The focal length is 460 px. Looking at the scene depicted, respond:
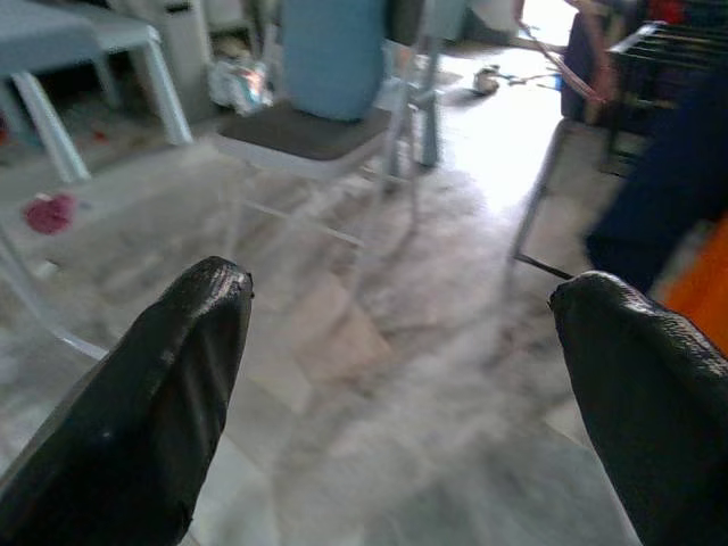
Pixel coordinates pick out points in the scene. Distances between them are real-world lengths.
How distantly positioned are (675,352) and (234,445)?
0.94m

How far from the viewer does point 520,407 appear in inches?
37.04

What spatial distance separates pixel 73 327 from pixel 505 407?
102.9cm

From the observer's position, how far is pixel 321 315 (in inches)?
44.96

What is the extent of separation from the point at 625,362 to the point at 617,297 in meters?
0.01

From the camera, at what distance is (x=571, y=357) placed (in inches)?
3.79

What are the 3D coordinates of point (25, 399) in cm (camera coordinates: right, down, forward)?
(-71.9, 27.6, 98.9)

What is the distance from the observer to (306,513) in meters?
0.81

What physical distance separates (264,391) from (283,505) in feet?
0.78

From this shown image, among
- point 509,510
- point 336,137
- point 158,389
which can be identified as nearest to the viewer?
point 158,389

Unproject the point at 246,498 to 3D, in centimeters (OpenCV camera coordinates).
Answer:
(-20.8, 40.9, 82.8)

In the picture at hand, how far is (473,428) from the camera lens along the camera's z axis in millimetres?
910

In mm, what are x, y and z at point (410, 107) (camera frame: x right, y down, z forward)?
(109, -375, 1065)

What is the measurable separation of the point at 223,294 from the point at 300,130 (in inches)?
39.34

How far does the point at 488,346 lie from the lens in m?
1.06

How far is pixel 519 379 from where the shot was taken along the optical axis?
3.255ft

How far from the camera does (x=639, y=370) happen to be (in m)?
0.07

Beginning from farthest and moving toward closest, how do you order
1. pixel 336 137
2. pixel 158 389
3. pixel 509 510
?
pixel 336 137 → pixel 509 510 → pixel 158 389

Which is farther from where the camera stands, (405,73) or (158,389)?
(405,73)

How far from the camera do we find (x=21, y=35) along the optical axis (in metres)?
0.54

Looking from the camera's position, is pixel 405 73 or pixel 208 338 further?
pixel 405 73
